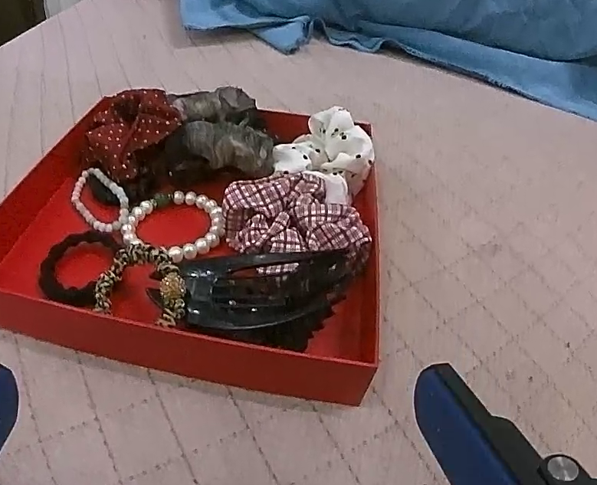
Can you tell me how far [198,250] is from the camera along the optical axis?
288mm

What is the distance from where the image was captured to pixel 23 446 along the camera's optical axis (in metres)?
0.190

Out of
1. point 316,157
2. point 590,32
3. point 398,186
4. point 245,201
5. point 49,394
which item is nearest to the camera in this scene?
point 49,394

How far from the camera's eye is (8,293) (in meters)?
0.206

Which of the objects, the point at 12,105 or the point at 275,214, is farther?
the point at 12,105

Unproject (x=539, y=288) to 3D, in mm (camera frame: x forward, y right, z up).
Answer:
(306, 175, -33)

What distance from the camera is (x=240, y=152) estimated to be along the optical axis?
31.8cm

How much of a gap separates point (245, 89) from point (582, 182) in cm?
37.5

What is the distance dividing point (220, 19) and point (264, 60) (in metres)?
0.124

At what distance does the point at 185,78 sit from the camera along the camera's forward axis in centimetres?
50.3

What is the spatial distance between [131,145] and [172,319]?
6.18 inches

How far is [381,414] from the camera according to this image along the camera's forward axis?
0.739ft

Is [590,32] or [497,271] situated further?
[590,32]

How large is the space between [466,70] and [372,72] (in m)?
0.142

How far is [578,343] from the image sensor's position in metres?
0.269

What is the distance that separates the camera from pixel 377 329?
221 millimetres

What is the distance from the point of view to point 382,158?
1.334 feet

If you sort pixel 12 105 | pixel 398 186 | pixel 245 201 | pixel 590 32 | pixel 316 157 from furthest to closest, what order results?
pixel 590 32 > pixel 12 105 > pixel 398 186 > pixel 316 157 > pixel 245 201

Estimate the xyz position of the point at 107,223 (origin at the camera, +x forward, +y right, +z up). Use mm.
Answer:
(293, -126, 12)

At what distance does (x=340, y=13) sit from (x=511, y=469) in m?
0.666

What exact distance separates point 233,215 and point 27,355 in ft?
0.487

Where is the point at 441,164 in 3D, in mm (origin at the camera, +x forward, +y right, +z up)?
(411, 131, 69)
